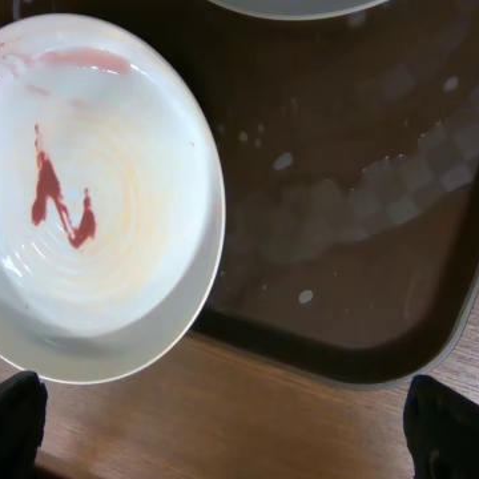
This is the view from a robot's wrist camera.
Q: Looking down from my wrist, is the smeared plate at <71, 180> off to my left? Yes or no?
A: yes
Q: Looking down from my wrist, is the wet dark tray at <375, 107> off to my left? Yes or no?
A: no
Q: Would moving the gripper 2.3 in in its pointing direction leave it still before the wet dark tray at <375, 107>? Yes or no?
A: yes
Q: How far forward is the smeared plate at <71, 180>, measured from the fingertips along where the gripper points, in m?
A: about 0.157 m
